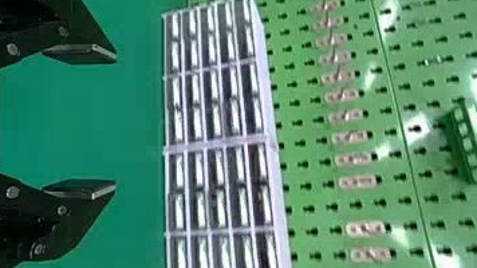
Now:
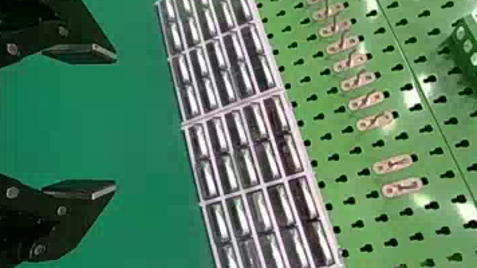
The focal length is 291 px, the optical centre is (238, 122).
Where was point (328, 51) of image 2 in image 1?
[326, 99]
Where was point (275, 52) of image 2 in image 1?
[273, 88]
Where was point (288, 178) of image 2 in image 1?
[256, 230]
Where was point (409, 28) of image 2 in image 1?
[410, 94]
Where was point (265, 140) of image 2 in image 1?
[242, 185]
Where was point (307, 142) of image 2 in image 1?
[286, 188]
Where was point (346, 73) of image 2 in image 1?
[339, 125]
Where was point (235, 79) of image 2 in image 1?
[224, 116]
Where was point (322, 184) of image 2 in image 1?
[292, 233]
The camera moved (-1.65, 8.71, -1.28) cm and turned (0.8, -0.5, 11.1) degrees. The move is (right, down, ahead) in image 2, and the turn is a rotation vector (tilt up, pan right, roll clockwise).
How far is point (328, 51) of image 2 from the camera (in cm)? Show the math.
In image 1: (326, 99)
Lens distortion: small
Corrected for the turn = (326, 99) rotated by (-0.8, 0.5, -11.1) degrees = (323, 86)
Shift in y = 86 - 51 = 35 px
Pixels from centre = 86 - 122 = -36 px
Depth = (focal length * move down - pixels from centre * move ahead) / shift = (291 * 8.71 - (-36) * (-1.28)) / 35 = (2534.61 - 46.08) / 35 = 2488.53 / 35 = 71.1 cm
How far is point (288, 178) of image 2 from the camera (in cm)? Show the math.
In image 1: (256, 230)
Lens distortion: small
Corrected for the turn = (256, 230) rotated by (-0.8, 0.5, -11.1) degrees = (280, 229)
Shift in y = 229 - 178 = 51 px
Pixels from centre = 229 - 122 = 107 px
Depth = (focal length * move down - pixels from centre * move ahead) / shift = (291 * 8.71 - 107 * (-1.28)) / 51 = (2534.61 - (-136.96)) / 51 = 2671.57 / 51 = 52.4 cm
